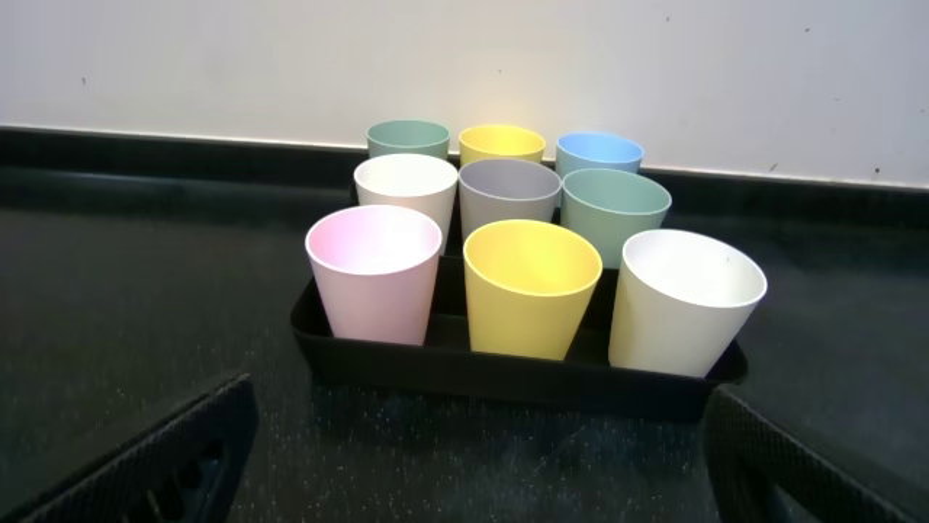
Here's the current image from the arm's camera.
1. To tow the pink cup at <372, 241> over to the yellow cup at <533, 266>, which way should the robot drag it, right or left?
Right
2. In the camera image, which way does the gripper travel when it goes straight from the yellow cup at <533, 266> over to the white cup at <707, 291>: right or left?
Right
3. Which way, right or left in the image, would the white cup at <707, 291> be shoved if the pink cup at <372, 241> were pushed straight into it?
Right
